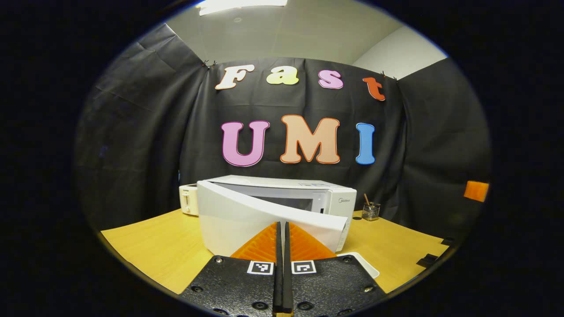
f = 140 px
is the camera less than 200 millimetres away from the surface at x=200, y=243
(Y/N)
N
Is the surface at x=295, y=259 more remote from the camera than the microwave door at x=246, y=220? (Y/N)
N
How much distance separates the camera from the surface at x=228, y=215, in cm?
19.9 centimetres
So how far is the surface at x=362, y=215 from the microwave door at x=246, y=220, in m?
0.733 metres
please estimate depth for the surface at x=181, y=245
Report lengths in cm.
27.4 centimetres
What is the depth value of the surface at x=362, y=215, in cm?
64.4 centimetres
